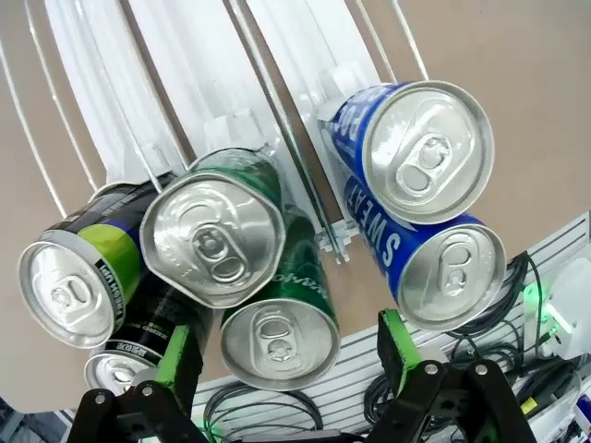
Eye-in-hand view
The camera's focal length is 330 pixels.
How far back from the lens is the spot at column 130, row 415? Tell me briefly. -> Around 8.2 cm.
Could you estimate how far the spot at column 63, row 146 is from the camera? Tell me briefly. -> Depth: 23.2 cm.
Compute the depth of the spot at column 309, row 359 in camera coordinates. Tell me briefly. -> 13.3 cm from the camera.
